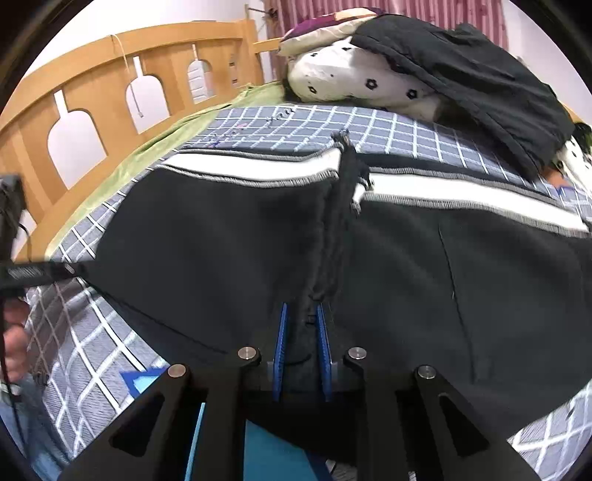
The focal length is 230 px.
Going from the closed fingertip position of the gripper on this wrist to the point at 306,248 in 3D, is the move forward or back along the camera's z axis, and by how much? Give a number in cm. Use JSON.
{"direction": "forward", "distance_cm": 3.3}

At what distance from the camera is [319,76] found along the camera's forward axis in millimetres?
437

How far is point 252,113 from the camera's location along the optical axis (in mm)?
464

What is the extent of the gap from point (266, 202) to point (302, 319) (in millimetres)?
121

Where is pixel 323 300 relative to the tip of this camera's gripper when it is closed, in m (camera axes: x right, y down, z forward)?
(0.013, -0.006, 0.010)

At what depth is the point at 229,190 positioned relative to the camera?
0.748 feet

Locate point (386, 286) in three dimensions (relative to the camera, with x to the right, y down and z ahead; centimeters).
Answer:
(5.9, 2.4, 14.9)

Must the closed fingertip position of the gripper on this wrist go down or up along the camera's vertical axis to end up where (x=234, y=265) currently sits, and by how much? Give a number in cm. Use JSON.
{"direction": "up", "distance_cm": 2.6}

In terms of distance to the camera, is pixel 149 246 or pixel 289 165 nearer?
pixel 149 246

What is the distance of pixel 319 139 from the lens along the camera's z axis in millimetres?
345

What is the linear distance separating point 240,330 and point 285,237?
0.078m

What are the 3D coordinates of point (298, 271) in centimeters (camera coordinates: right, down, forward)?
(-0.1, 1.3, 15.3)

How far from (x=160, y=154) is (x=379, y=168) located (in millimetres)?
492

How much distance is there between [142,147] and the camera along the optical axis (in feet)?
1.513

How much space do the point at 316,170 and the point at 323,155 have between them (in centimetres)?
2.2

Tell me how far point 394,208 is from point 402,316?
111 millimetres

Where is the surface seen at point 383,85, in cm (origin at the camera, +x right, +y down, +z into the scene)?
(18.1, -36.6, 38.0)

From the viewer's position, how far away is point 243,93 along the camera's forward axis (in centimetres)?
76.8

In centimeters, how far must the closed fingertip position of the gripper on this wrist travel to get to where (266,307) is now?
2.7

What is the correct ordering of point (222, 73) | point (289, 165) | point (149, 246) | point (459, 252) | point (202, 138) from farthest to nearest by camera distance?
point (222, 73)
point (202, 138)
point (289, 165)
point (149, 246)
point (459, 252)

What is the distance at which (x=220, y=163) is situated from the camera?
0.259 m

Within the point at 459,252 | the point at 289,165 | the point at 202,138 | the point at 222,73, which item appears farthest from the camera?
the point at 222,73

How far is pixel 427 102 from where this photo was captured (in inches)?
14.41

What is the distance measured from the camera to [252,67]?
782mm

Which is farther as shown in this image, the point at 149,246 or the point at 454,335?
the point at 149,246

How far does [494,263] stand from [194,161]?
0.362 m

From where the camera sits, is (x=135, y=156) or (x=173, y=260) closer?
(x=173, y=260)
